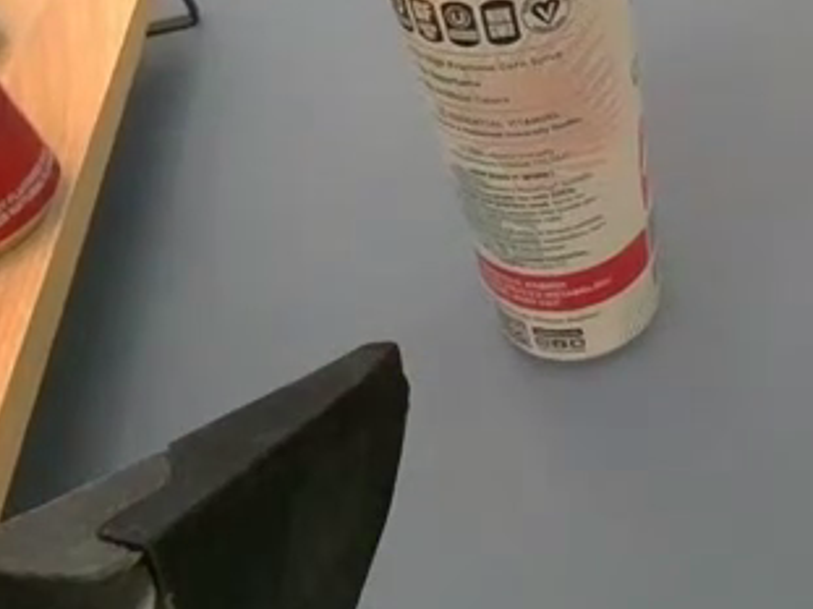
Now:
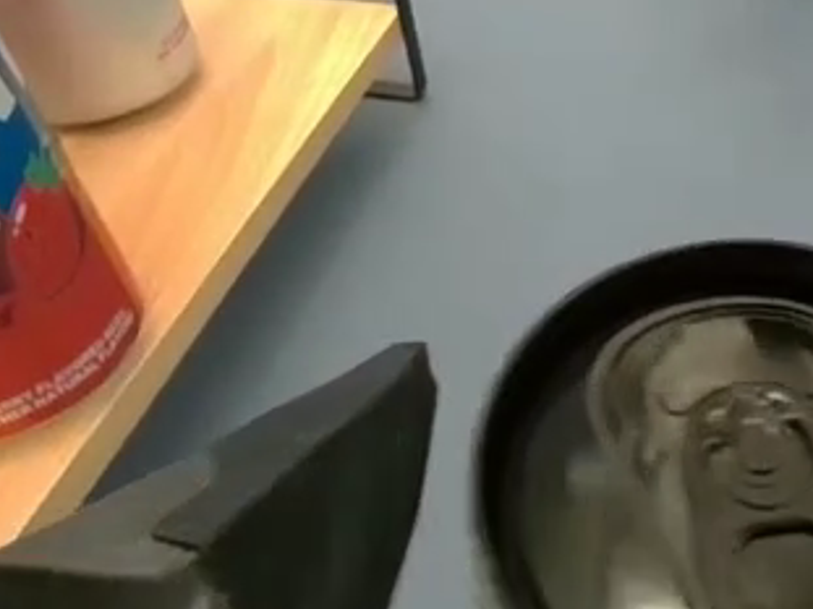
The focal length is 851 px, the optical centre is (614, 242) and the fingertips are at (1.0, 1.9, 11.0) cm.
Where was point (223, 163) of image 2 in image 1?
[60, 79]
